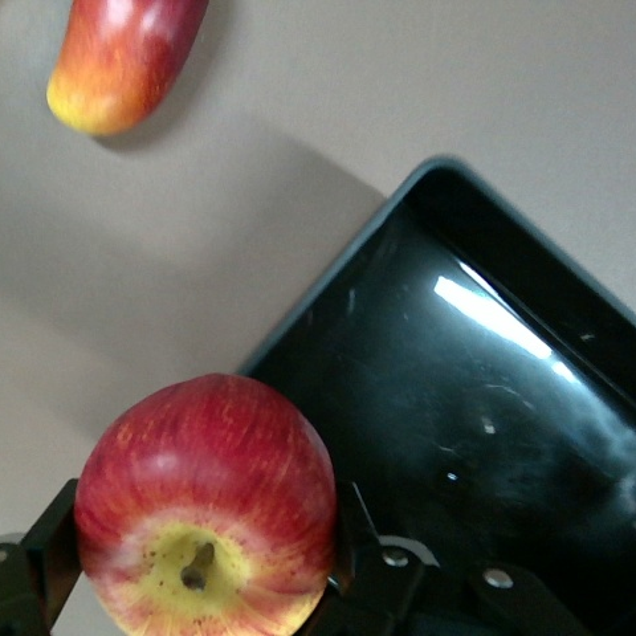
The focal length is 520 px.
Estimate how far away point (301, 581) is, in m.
0.123
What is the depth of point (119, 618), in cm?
12.9
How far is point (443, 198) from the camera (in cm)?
30.7
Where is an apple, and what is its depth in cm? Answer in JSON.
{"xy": [207, 504], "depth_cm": 12.0}
